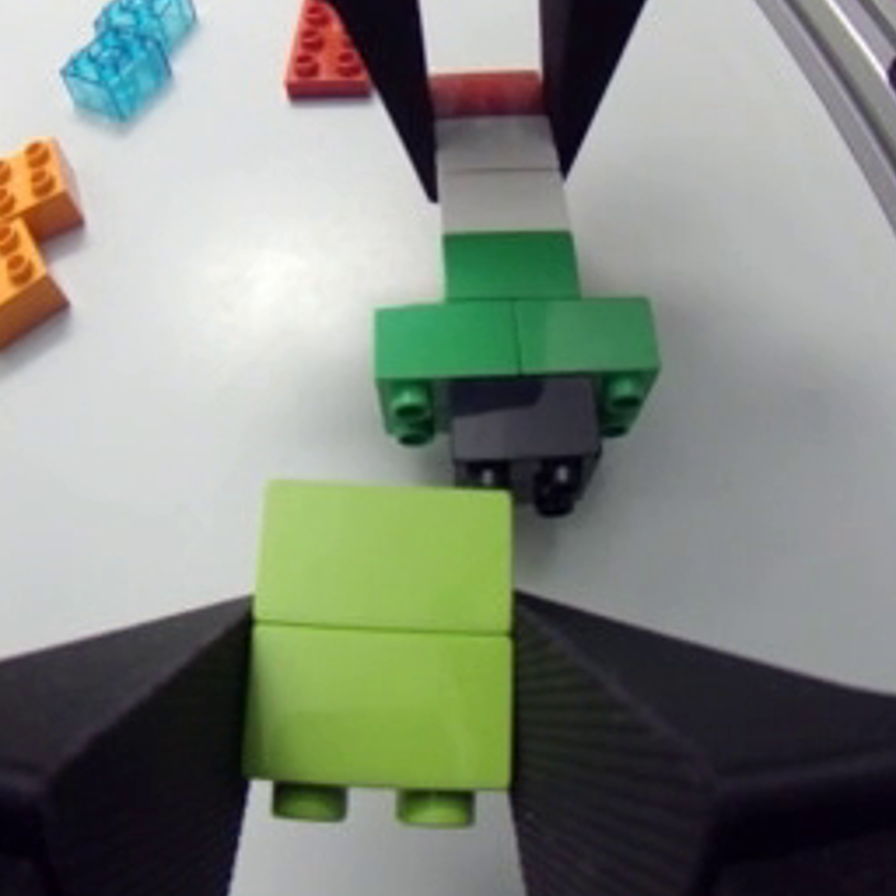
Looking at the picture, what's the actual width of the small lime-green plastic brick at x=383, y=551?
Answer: The small lime-green plastic brick at x=383, y=551: about 1.8 cm.
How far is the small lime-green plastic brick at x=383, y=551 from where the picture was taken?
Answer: 10.0 cm from the camera.
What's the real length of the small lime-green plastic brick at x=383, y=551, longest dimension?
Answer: I'd put the small lime-green plastic brick at x=383, y=551 at 3.2 cm.
